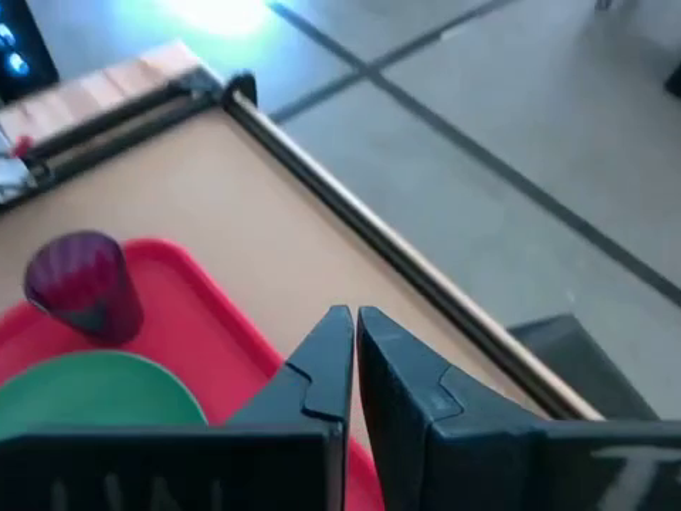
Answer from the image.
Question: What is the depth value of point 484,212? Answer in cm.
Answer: 181.9 centimetres

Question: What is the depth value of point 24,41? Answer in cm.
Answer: 168.1 centimetres

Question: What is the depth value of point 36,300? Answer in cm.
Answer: 40.2 centimetres

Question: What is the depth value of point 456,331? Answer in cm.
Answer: 54.3 centimetres

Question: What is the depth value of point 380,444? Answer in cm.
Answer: 8.6 centimetres

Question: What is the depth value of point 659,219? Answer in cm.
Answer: 193.9 centimetres

